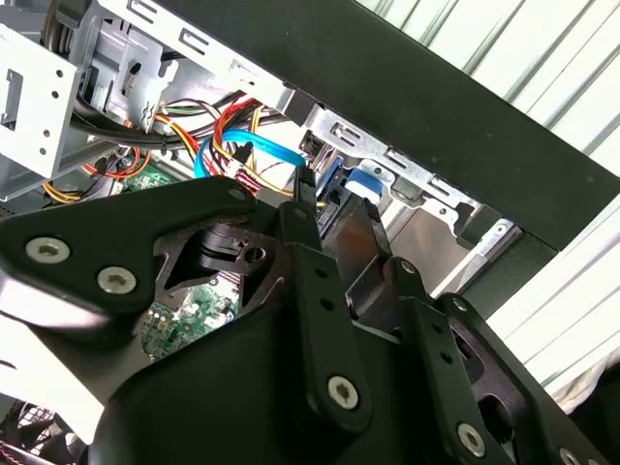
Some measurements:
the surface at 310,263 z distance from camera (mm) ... 93
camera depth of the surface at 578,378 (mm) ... 618
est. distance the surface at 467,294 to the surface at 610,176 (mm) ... 73
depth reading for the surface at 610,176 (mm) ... 146
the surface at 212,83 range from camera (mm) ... 314
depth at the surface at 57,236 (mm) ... 70
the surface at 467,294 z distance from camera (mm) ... 176
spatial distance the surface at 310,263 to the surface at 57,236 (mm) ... 53
